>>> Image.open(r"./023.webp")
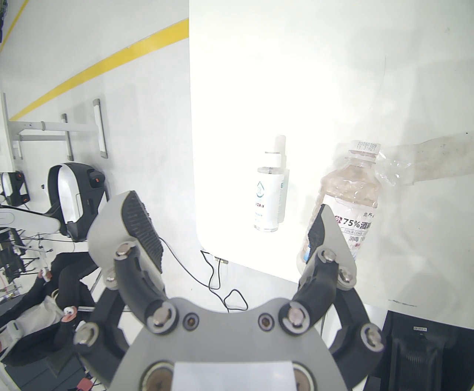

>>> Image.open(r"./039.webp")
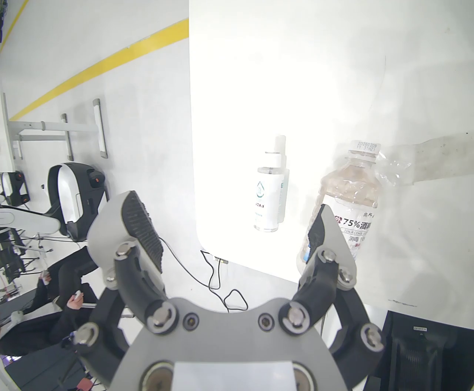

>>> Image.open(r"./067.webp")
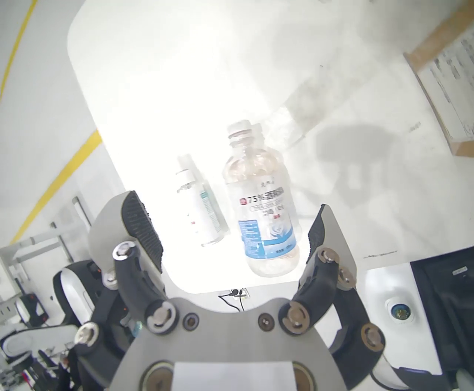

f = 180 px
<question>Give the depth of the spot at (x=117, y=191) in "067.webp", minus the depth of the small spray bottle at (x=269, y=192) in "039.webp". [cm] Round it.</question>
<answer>105</answer>
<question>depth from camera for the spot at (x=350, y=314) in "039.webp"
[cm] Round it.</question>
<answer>7</answer>
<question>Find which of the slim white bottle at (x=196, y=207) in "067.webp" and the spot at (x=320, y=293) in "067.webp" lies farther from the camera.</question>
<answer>slim white bottle at (x=196, y=207) in "067.webp"</answer>
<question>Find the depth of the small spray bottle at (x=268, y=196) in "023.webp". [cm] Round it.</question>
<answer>25</answer>
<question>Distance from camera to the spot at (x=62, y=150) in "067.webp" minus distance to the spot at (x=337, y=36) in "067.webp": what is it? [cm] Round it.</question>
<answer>128</answer>
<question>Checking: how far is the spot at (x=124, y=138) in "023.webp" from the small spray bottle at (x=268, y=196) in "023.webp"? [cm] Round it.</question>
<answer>151</answer>
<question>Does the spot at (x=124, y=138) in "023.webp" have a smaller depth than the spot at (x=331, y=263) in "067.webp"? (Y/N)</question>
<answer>N</answer>
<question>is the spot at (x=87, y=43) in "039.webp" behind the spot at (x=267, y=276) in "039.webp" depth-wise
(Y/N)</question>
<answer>Y</answer>
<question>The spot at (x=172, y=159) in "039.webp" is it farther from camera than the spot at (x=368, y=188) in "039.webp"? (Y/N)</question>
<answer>Y</answer>
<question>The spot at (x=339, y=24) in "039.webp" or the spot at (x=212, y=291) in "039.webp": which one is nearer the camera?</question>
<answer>spot at (x=339, y=24) in "039.webp"</answer>
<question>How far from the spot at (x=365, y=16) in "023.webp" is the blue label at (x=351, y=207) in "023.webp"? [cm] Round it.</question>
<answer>22</answer>
